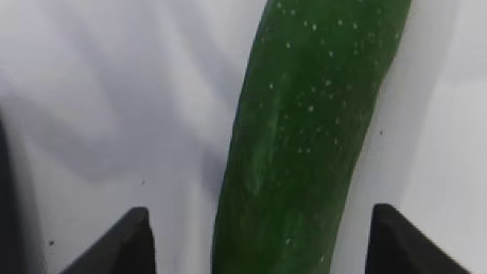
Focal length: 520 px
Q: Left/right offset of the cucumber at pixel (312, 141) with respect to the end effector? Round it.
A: 2 centimeters to the right
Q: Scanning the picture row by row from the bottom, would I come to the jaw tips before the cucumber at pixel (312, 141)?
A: yes
